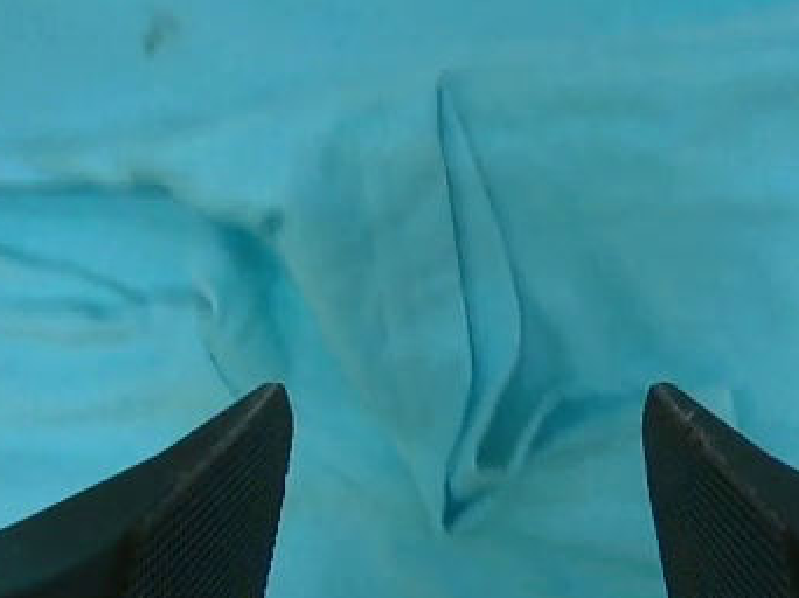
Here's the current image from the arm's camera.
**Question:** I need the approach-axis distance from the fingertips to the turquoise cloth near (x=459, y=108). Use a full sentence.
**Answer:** The approach-axis offset between the TCP and the turquoise cloth near (x=459, y=108) is 9.1 centimetres.

